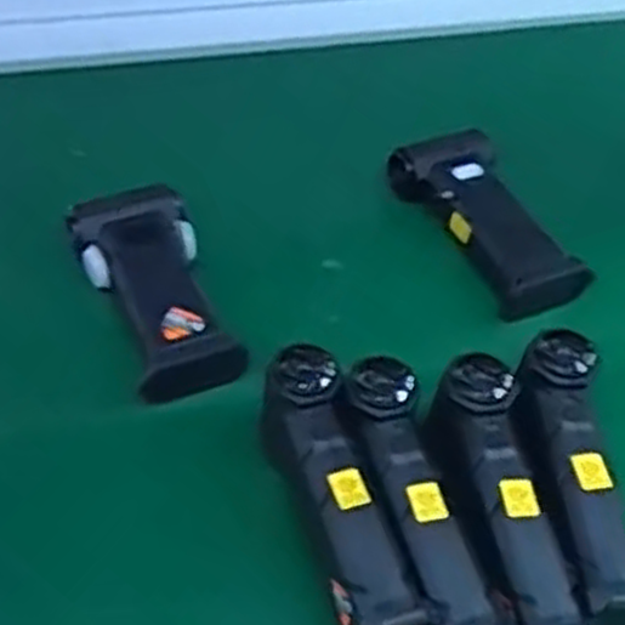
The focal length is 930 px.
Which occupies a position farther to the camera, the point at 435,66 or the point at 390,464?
the point at 435,66

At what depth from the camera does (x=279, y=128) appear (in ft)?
3.033

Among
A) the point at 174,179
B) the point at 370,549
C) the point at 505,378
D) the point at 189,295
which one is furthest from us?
the point at 174,179

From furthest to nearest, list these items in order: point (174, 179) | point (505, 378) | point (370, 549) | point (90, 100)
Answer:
point (174, 179), point (90, 100), point (505, 378), point (370, 549)

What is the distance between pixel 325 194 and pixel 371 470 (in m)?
0.604

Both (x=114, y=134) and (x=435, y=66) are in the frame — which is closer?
(x=114, y=134)

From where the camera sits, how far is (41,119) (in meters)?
0.834

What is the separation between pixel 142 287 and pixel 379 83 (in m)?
0.494

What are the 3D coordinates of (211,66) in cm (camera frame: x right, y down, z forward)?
(-8.9, -21.6, 83.4)

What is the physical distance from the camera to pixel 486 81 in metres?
1.059

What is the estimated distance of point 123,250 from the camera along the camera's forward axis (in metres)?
0.579

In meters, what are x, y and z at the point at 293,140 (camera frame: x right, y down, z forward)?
(-0.020, -0.171, 0.943)

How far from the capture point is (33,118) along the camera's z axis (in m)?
0.830

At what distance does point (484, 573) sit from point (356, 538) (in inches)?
2.31

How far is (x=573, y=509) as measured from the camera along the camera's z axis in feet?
1.441

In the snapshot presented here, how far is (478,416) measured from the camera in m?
0.462

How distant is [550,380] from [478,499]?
0.267 ft

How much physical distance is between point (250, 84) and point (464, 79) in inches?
11.02

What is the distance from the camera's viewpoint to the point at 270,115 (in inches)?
35.92

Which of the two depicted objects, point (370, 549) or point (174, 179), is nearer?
point (370, 549)

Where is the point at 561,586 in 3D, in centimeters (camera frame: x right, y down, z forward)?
(11.0, 12.1, 40.9)

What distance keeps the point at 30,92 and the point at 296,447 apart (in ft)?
1.602

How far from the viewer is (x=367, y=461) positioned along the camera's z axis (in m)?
0.442
